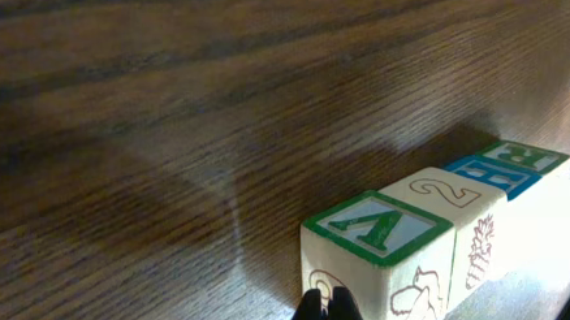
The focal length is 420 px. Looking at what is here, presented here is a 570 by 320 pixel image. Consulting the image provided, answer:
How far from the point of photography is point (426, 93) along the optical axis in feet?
0.442

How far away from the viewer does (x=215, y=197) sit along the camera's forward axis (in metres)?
0.094

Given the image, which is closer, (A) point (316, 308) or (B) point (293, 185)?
(A) point (316, 308)

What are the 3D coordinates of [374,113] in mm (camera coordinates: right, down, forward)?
(26, -13, 120)

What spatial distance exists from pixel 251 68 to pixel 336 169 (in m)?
0.039

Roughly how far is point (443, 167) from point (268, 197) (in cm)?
8.1

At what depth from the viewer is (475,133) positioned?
16.4 centimetres

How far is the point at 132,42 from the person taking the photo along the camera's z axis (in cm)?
7.6

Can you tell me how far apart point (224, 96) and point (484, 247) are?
8.8 cm

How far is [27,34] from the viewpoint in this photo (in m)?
0.067

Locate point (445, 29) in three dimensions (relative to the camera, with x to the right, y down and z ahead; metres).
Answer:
(0.052, -0.043, 0.133)

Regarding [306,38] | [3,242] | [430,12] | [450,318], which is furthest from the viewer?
[450,318]

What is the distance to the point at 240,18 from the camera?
0.286 feet

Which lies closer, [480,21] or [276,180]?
[276,180]

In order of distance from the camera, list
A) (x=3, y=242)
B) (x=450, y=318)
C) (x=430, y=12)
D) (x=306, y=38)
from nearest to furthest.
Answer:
(x=3, y=242) → (x=306, y=38) → (x=430, y=12) → (x=450, y=318)

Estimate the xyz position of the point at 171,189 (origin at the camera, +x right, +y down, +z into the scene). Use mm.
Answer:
(-22, 6, 87)

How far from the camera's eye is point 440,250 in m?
0.103

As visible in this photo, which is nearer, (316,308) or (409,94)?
(316,308)

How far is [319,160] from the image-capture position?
111 millimetres

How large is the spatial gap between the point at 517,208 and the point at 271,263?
83 mm

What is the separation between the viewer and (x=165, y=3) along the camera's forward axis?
0.254ft

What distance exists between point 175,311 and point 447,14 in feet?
0.382

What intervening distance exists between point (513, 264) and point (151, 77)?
0.430 ft
